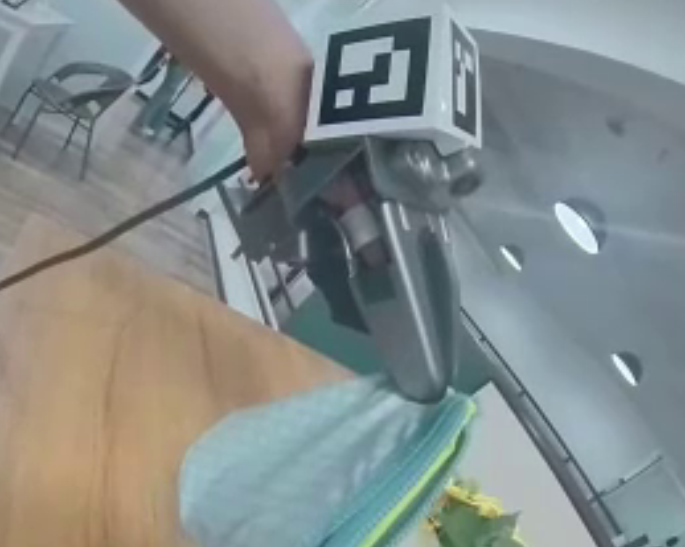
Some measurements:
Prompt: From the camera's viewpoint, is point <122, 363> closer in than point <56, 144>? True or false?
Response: True.

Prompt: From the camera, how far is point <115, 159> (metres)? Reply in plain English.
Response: Roughly 2.78 m.

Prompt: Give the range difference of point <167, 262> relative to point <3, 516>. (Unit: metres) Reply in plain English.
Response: by 2.03 m

